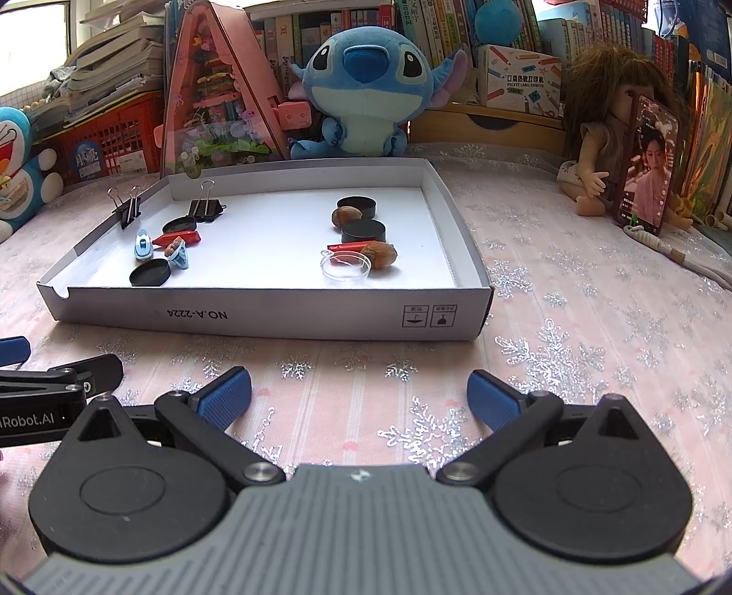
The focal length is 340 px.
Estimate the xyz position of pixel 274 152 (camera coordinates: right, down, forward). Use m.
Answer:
(-0.102, -0.162, 0.366)

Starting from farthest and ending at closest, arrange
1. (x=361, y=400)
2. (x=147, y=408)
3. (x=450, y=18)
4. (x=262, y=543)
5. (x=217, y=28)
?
(x=450, y=18) → (x=217, y=28) → (x=361, y=400) → (x=147, y=408) → (x=262, y=543)

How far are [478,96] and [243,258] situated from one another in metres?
0.41

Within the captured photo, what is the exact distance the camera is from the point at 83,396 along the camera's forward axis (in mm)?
93

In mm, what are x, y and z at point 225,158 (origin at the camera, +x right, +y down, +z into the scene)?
(-168, -164, 376)

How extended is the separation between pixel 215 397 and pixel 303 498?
2.57 inches

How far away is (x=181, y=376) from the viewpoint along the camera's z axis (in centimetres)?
15.6

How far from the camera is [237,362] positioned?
165 mm

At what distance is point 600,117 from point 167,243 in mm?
508

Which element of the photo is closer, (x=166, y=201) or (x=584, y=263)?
(x=584, y=263)

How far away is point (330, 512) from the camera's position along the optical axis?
1.82 inches

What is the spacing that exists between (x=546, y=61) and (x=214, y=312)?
1.708 feet

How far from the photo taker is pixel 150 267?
22.6cm

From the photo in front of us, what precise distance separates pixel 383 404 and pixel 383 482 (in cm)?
9.7

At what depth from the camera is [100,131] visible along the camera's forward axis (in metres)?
0.41

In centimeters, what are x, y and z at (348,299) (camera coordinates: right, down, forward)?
(-0.6, 0.4, 16.1)

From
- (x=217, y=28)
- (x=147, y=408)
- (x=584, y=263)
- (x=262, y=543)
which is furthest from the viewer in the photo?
(x=217, y=28)

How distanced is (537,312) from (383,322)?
104 millimetres

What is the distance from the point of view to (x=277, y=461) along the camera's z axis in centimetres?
12.5

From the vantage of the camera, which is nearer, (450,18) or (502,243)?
(502,243)

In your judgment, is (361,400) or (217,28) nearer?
(361,400)

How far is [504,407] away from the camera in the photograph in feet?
0.34

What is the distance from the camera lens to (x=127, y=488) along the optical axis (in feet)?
0.14
